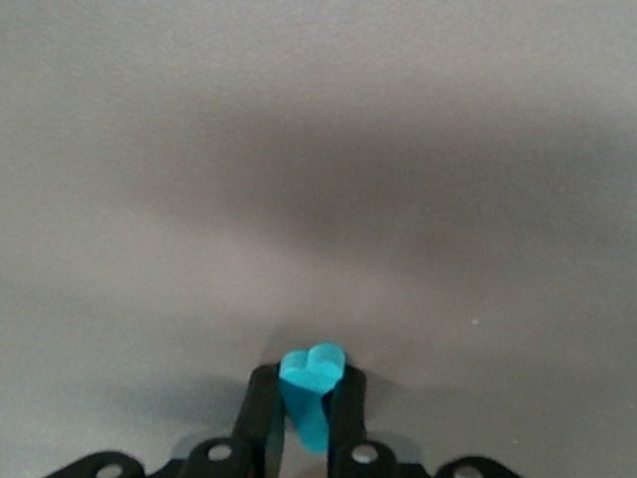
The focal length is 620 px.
Pixel (373,324) has a depth from the camera of 15.6 cm.
Measured point to point, pixel (360,445) and the small teal letter at pixel (312,382) are 3.0 cm apart.
The camera is separated from pixel (66,108) by 14.1 cm.
The segment joining pixel (373,324) and pixel (517,302) has a length of 3.6 cm.
